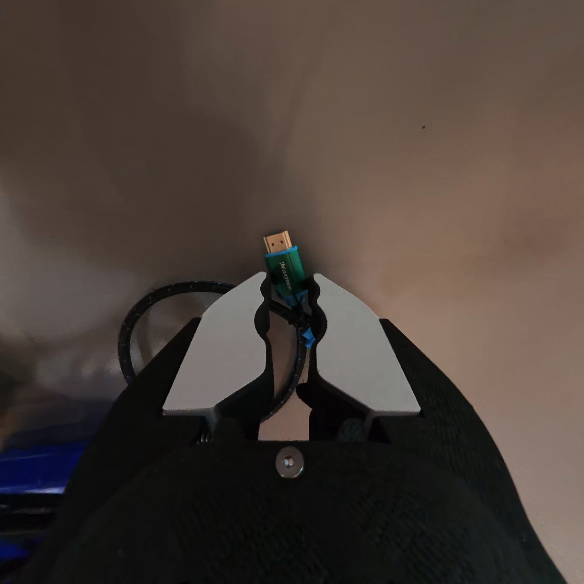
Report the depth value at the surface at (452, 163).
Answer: Approx. 0.122 m
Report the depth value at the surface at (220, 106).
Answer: Approx. 0.122 m
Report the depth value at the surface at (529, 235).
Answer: Approx. 0.131 m
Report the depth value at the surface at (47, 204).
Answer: Approx. 0.148 m
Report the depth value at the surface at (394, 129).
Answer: Approx. 0.119 m
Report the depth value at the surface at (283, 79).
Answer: Approx. 0.116 m
